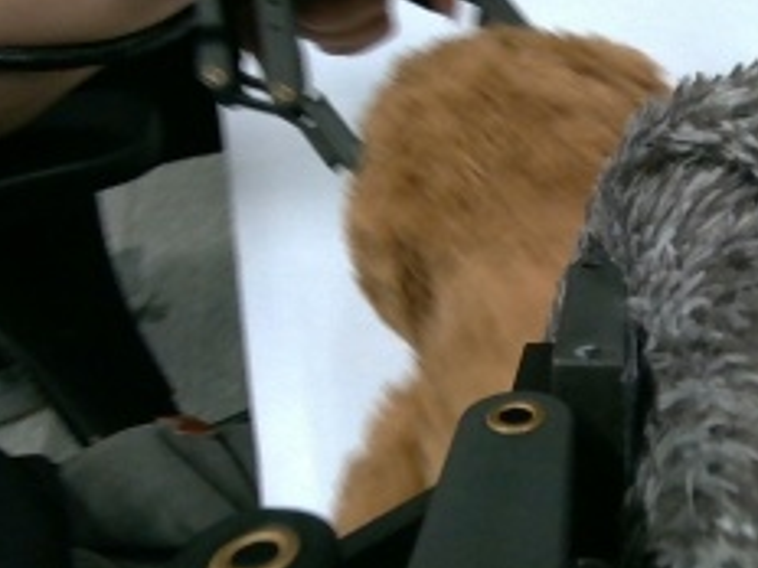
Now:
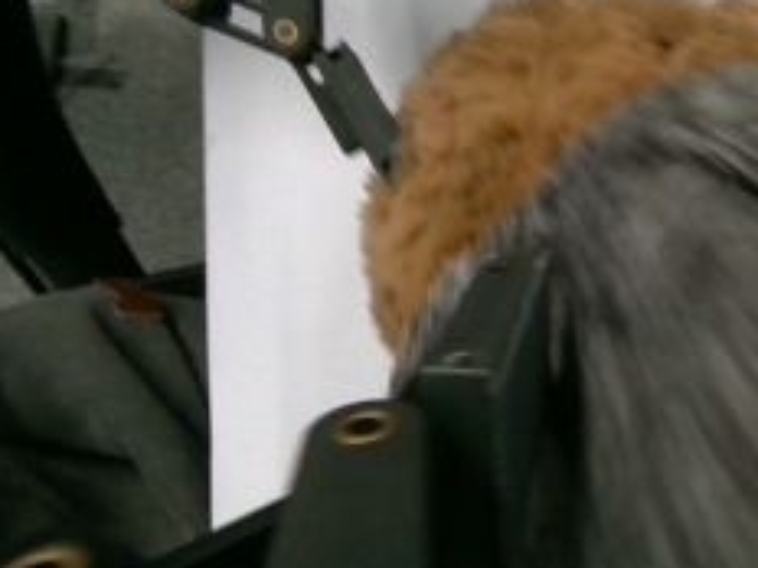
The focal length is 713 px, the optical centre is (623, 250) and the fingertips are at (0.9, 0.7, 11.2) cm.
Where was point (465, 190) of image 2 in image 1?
[418, 178]
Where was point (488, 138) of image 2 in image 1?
[427, 141]
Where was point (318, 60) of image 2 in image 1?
[307, 109]
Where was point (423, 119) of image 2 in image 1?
[378, 136]
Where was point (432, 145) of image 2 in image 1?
[387, 150]
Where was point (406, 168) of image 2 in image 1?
[372, 167]
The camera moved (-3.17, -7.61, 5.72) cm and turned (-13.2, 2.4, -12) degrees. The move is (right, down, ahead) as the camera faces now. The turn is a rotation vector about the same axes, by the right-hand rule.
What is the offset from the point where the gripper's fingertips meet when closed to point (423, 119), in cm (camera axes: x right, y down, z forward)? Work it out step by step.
Match in image 1: (378, 136)
Lens distortion: small
With the camera's turn undone = (378, 136) rotated by (13.2, -2.4, 12) degrees = (374, -102)
Shift in y = -102 - 119 = -221 px
Pixels from centre = -102 - 250 = -352 px
Depth = (focal length * move down - pixels from centre * move ahead) / shift = (713 * (-7.61) - (-352) * 5.72) / (-221) = (-5425.93 - (-2013.44)) / (-221) = -3412.49 / (-221) = 15.4 cm
Right of the camera = (x - centre x) * depth / focal length = (423 - 623) * 15.4 / 713 = -4.3 cm
Down from the camera = (y - centre y) * depth / focal length = (119 - 250) * 15.4 / 713 = -2.8 cm
Offset = (right, down, depth) - fingertips = (-4.3, -2.8, 15.4) - (0.9, 0.7, 11.2) = (-5.2, -3.5, 4.2) cm
Between the fingers? no
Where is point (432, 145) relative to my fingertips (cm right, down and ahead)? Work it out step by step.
Match in image 1: (387, 150)
Lens distortion: small
With the camera's turn undone = (387, 150) rotated by (13.2, -2.4, 12) degrees = (382, -84)
Shift in y = -84 - 145 = -229 px
Pixels from centre = -84 - 250 = -334 px
Depth = (focal length * move down - pixels from centre * move ahead) / shift = (713 * (-7.61) - (-334) * 5.72) / (-229) = (-5425.93 - (-1910.48)) / (-229) = -3515.45 / (-229) = 15.4 cm
Right of the camera = (x - centre x) * depth / focal length = (432 - 623) * 15.4 / 713 = -4.1 cm
Down from the camera = (y - centre y) * depth / focal length = (145 - 250) * 15.4 / 713 = -2.3 cm
Offset = (right, down, depth) - fingertips = (-4.1, -2.3, 15.4) - (0.9, 0.7, 11.2) = (-5.0, -3.0, 4.2) cm
Between the fingers? no
